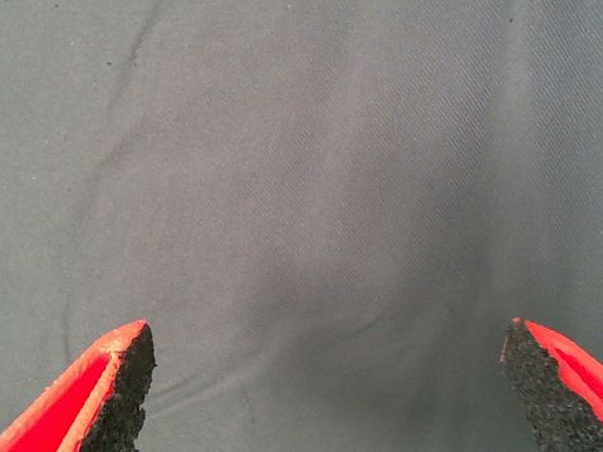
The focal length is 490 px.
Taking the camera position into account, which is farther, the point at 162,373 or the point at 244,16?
the point at 162,373

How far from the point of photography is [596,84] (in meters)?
0.160

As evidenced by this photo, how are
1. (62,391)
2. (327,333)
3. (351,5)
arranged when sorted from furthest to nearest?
(327,333)
(351,5)
(62,391)

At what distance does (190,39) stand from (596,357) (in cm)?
18.2

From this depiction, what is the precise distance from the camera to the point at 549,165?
0.541 ft

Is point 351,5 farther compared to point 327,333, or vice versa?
point 327,333

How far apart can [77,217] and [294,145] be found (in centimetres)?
8.4

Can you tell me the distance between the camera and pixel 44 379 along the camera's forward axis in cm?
18.8

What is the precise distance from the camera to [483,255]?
0.561ft

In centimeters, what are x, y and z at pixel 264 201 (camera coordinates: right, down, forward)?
(-1.3, -0.9, 17.2)

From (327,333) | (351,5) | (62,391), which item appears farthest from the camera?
(327,333)

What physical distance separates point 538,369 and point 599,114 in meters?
0.111

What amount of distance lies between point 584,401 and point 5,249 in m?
0.189

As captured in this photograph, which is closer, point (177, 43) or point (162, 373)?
point (177, 43)

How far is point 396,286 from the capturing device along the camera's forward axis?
17.5 cm

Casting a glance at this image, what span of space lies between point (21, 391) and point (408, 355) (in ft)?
0.503

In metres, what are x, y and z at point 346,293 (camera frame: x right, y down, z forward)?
(0.016, 0.024, 0.176)

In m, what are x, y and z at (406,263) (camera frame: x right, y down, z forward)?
(0.037, 0.013, 0.173)

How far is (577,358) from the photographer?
3.28 inches

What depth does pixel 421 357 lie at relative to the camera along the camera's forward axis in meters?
0.179

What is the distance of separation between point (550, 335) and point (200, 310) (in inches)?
4.87

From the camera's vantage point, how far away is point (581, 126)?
0.162 meters

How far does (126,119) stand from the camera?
169 mm
